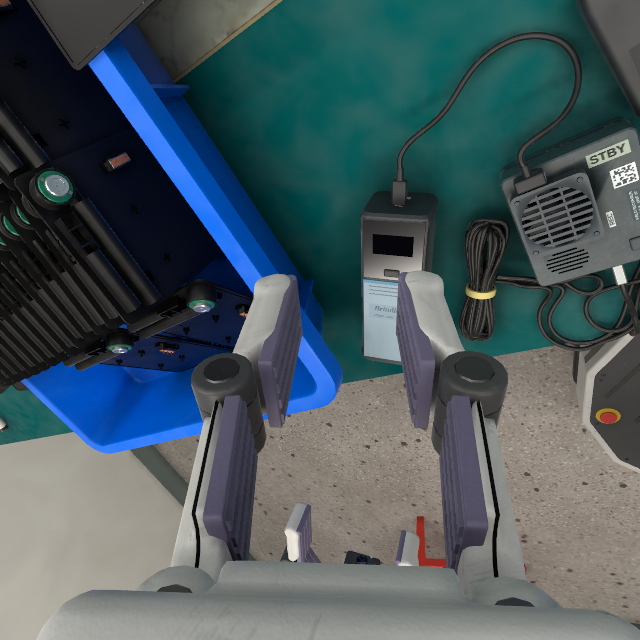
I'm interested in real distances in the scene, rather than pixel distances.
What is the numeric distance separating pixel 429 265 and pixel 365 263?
51mm

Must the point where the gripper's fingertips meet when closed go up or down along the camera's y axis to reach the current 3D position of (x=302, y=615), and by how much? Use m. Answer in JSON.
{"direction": "down", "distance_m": 0.031}

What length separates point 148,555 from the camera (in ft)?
6.980

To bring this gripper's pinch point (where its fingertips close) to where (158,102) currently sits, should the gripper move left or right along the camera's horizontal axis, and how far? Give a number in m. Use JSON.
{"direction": "left", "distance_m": 0.113}

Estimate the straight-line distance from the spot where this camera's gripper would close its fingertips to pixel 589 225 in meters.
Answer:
0.227

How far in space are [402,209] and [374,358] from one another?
13.6 cm

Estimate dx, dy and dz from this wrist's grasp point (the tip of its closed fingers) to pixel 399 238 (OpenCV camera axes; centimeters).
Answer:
(4.9, -6.2, 18.1)

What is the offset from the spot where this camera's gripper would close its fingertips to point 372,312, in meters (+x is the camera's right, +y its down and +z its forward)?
(0.035, -0.009, 0.226)

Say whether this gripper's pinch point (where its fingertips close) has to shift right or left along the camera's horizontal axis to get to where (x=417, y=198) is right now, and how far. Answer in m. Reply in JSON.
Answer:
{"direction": "right", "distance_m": 0.065}

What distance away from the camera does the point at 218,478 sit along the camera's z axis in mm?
81

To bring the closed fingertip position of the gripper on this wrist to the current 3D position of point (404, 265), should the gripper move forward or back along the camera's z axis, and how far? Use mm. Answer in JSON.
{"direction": "forward", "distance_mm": 192}

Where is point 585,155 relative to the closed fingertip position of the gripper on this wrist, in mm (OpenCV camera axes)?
(153, -103, 131)

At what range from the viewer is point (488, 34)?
27.5cm

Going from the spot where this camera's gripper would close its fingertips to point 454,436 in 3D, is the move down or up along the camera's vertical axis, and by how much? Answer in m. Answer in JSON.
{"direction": "down", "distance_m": 0.020}

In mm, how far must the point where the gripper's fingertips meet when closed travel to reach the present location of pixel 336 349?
332

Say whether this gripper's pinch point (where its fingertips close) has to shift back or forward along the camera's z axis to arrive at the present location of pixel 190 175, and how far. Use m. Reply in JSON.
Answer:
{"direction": "forward", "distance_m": 0.155}

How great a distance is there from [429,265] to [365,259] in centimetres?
5.2

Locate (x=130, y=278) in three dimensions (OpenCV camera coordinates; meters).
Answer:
(-0.132, -0.029, 0.306)

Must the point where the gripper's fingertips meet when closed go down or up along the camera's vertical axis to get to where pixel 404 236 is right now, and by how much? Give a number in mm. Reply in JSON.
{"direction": "up", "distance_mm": 63}

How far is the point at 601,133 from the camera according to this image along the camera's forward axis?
0.267 meters
